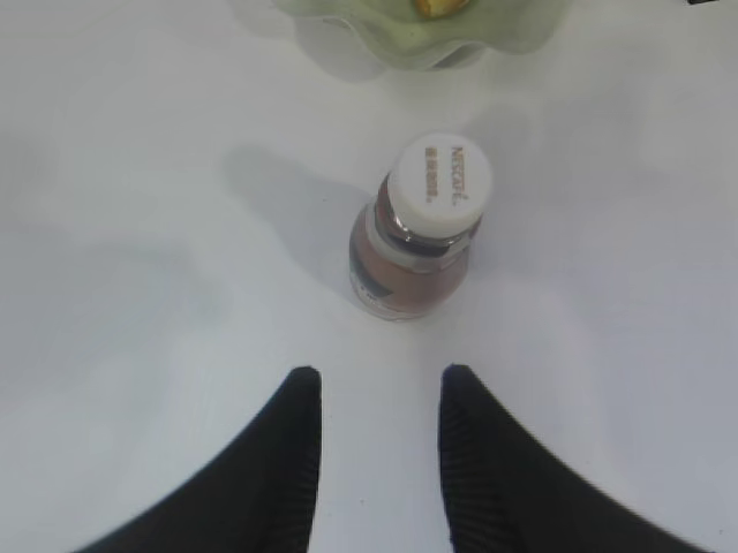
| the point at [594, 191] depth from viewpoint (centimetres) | 35 |
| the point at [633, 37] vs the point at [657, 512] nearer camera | point at [657, 512] |
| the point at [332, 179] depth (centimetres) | 35 |
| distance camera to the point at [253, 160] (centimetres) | 35 |
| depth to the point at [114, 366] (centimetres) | 32 |
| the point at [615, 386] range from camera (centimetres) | 32 |
